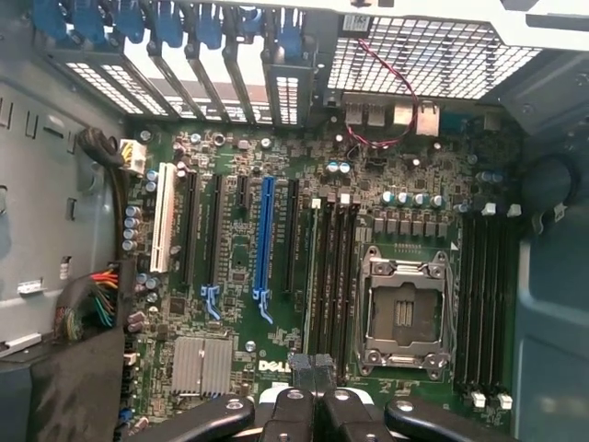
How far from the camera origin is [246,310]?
293 millimetres

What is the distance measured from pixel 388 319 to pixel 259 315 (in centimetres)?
10.4

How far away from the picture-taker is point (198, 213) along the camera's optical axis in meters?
0.296

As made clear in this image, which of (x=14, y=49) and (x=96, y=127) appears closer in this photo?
(x=14, y=49)

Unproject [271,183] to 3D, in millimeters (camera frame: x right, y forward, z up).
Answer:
(-17, 289, 33)

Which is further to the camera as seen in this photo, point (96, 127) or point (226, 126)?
point (226, 126)

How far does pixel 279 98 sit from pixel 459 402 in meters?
0.272

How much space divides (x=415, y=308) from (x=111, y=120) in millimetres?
282

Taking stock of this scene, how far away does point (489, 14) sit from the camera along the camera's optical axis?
15.1cm

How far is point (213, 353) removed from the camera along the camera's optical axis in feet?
0.934

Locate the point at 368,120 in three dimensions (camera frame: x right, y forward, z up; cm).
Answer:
(5.9, 28.6, 8.3)

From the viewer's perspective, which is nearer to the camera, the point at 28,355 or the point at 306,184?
the point at 28,355

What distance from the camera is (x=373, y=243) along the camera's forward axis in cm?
29.6

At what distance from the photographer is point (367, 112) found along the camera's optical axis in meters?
0.288

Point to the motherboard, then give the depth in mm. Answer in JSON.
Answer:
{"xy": [275, 268], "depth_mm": 295}

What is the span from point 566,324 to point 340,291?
15.6cm

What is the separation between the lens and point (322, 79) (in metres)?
0.247

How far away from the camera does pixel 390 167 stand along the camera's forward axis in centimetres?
29.9
